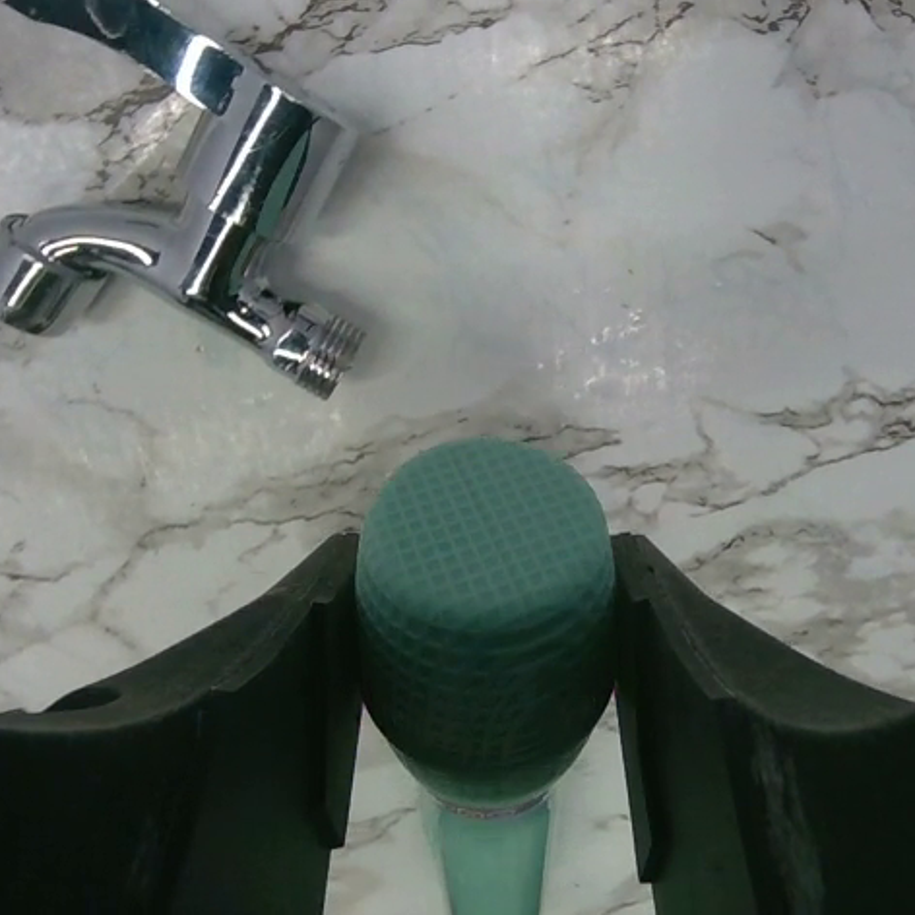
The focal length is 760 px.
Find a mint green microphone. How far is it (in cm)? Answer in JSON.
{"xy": [487, 565], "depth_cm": 11.4}
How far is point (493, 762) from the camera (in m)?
0.117
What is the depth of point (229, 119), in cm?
14.9
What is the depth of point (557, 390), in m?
0.205
